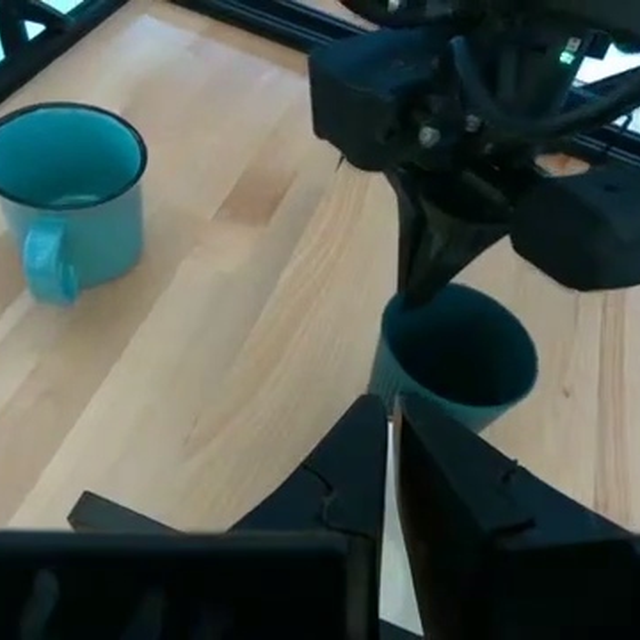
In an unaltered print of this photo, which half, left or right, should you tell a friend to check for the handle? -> left
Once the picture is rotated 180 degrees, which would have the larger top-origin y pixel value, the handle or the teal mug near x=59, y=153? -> the teal mug
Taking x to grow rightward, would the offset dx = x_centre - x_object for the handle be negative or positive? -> positive
